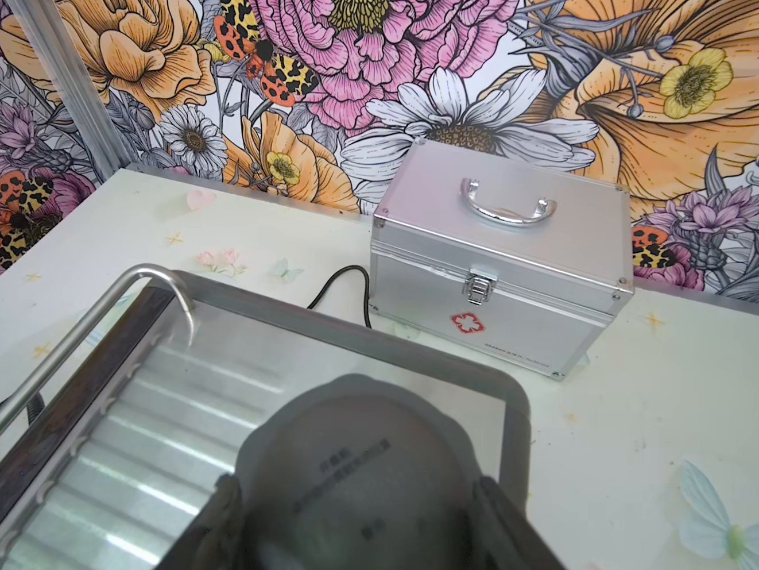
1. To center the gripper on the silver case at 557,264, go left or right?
right
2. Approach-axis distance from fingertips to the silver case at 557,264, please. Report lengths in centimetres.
27.9 cm
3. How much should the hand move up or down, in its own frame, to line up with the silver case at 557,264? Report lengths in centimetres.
down 7.2 cm
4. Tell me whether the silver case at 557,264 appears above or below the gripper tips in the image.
above
